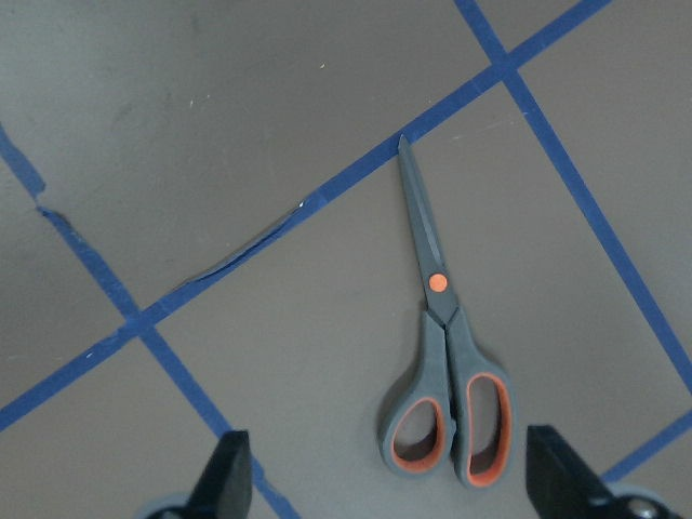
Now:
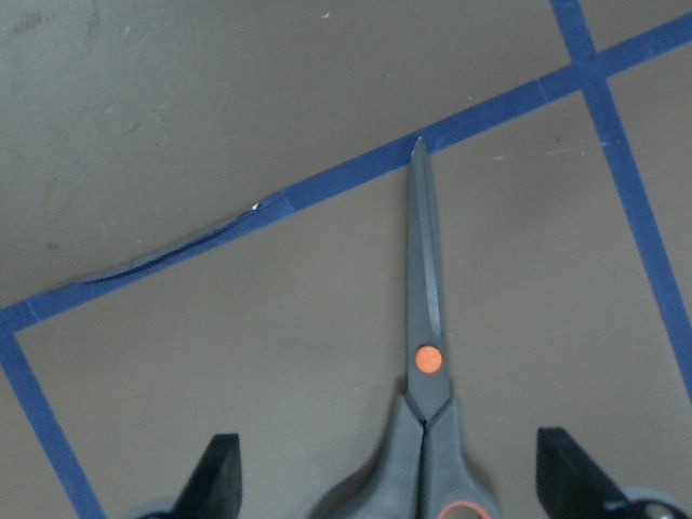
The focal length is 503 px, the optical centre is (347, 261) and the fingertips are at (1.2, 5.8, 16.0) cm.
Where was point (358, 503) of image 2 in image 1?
[411, 389]
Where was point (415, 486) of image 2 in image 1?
[447, 369]
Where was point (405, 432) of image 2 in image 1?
[432, 335]
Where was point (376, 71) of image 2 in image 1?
[363, 96]
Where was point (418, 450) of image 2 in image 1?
[444, 345]
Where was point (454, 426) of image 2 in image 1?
[464, 324]
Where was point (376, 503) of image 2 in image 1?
[423, 386]
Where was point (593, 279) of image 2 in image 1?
[537, 207]
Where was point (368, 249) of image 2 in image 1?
[382, 217]
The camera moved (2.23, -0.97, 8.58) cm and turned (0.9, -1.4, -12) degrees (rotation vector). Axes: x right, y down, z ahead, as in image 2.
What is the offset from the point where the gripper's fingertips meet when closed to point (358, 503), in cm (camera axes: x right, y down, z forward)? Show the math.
Match in image 1: (411, 389)
Lens distortion: small
Without the rotation = (411, 389) rotated by (-0.9, 1.4, 12) degrees = (395, 410)
Shift in y = 410 - 503 = -93 px
Pixels from centre = 410 - 261 = 149 px
Depth = (focal length * move down - pixels from centre * move ahead) / shift = (503 * (-0.97) - 149 * 8.58) / (-93) = (-487.91 - 1278.42) / (-93) = -1766.33 / (-93) = 19.0 cm
Right of the camera = (x - centre x) * depth / focal length = (358 - 347) * 19.0 / 503 = 0.4 cm
Down from the camera = (y - centre y) * depth / focal length = (503 - 261) * 19.0 / 503 = 9.1 cm
Offset = (right, down, depth) - fingertips = (0.4, 9.1, 19.0) - (1.2, 5.8, 16.0) = (-0.8, 3.3, 3.0) cm
If I closed now, would that point be between the fingertips? no
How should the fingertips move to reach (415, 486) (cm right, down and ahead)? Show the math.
Match in image 1: (447, 369)
Lens distortion: small
Without the rotation = (447, 369) rotated by (-0.9, 1.4, 12) degrees = (434, 398)
Shift in y = 398 - 486 = -88 px
Pixels from centre = 398 - 261 = 137 px
Depth = (focal length * move down - pixels from centre * move ahead) / shift = (503 * (-0.97) - 137 * 8.58) / (-88) = (-487.91 - 1175.46) / (-88) = -1663.37 / (-88) = 18.9 cm
Right of the camera = (x - centre x) * depth / focal length = (415 - 347) * 18.9 / 503 = 2.6 cm
Down from the camera = (y - centre y) * depth / focal length = (486 - 261) * 18.9 / 503 = 8.5 cm
Offset = (right, down, depth) - fingertips = (2.6, 8.5, 18.9) - (1.2, 5.8, 16.0) = (1.4, 2.7, 2.9) cm
If I closed now, would that point be between the fingertips? no
